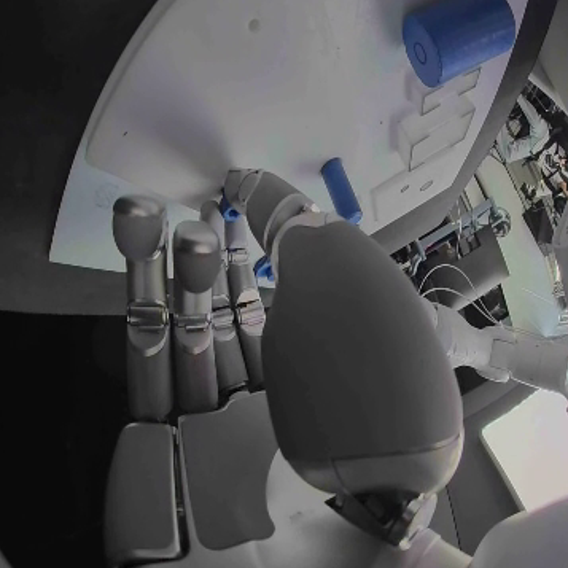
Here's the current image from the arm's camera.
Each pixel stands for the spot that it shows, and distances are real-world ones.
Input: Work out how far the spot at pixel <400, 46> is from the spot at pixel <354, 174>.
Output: 10.2 cm.
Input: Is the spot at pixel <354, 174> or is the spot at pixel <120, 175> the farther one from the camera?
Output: The spot at pixel <354, 174>.
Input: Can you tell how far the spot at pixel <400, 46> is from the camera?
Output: 7.6 cm.
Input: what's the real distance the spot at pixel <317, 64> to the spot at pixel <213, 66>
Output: 4.8 cm.
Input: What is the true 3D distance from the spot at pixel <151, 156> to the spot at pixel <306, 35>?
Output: 7.8 cm.
